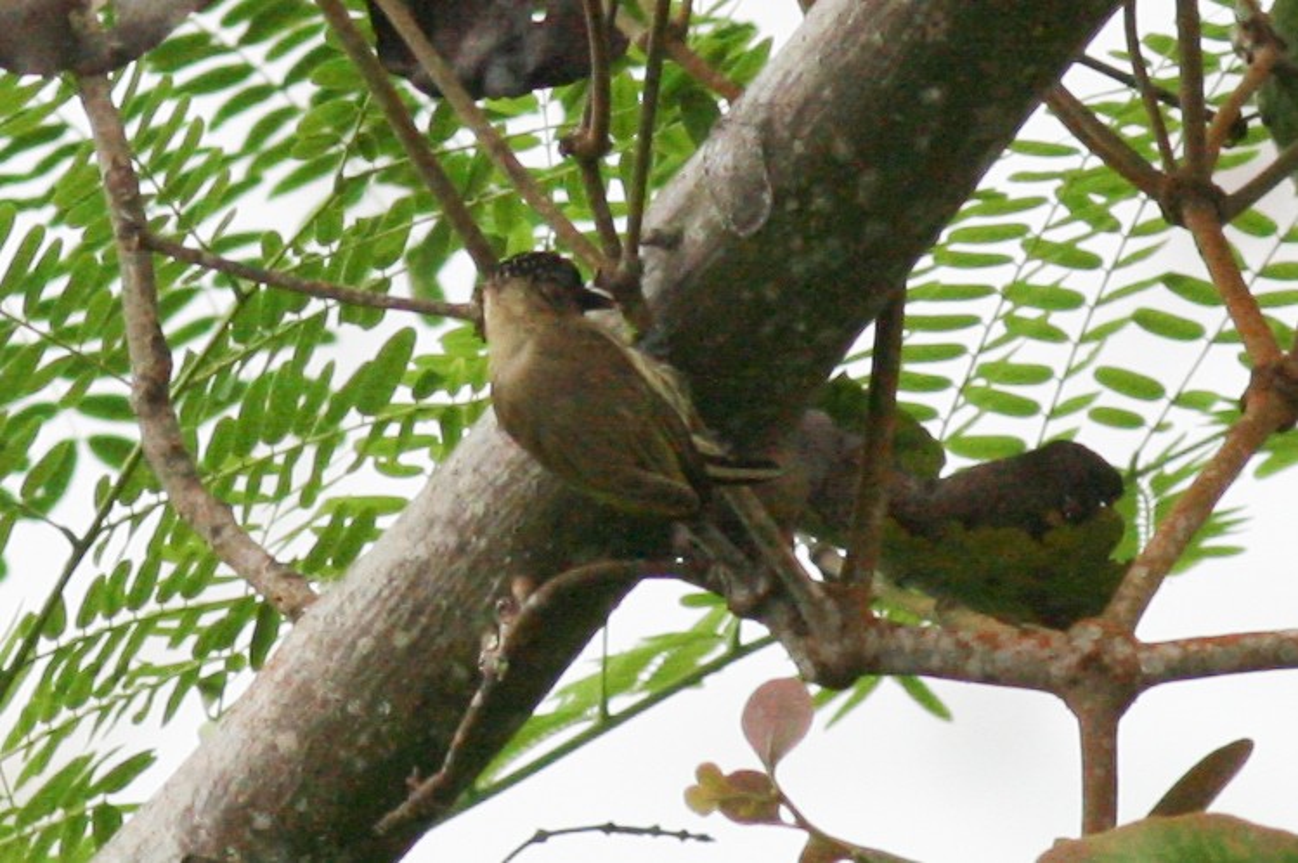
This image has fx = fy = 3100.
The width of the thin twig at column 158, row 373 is 1.0 cm.
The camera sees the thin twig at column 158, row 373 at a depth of 82.1 cm.
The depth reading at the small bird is 62.0 cm.
